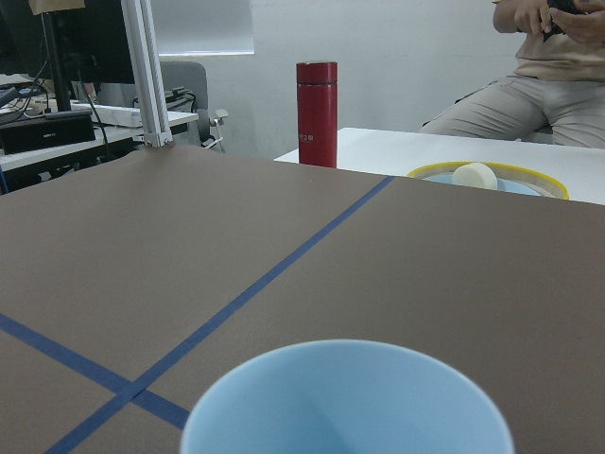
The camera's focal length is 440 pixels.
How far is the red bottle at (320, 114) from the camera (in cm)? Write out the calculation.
True size: about 6.0 cm
Opposite edges: (298, 114), (337, 114)
Size in the image = 337 - 298 = 39 px
Depth = focal length * true size / size in the image = 440 * 6.0 / 39 = 67.7 cm
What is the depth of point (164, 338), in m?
0.279
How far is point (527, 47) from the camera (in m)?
1.322
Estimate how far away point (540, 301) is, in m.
0.300
